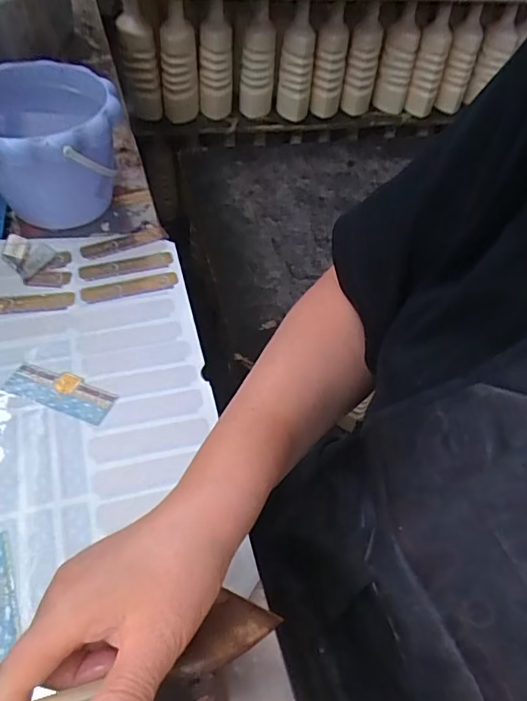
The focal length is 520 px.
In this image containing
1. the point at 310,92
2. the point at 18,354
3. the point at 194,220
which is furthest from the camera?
the point at 310,92

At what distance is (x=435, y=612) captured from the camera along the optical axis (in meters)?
0.229

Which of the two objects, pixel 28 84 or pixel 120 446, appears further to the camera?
pixel 28 84

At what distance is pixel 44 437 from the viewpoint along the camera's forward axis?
41.1 cm

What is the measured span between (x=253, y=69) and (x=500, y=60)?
64.6 cm

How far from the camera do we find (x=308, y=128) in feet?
4.544

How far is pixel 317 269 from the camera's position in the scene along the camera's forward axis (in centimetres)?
95.0

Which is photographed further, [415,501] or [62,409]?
[62,409]

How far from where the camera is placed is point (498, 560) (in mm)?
214

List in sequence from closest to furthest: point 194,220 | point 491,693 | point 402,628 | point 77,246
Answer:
point 491,693 → point 402,628 → point 77,246 → point 194,220

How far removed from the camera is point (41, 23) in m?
0.694

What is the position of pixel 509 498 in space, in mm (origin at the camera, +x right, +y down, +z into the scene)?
(106, 64, 213)

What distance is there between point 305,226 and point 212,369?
369 millimetres

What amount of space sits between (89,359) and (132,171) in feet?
0.919

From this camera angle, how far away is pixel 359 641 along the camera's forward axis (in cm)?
32.1

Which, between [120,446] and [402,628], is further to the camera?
[120,446]

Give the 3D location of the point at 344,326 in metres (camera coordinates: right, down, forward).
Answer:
(0.055, -0.015, 0.347)

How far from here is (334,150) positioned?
4.325 ft

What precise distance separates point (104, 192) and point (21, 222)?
3.86 inches

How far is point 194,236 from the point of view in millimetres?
1288

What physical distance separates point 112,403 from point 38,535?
117mm

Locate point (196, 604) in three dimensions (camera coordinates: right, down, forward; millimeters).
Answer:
(-31, 117, 230)

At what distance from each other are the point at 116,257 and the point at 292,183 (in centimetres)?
68.8
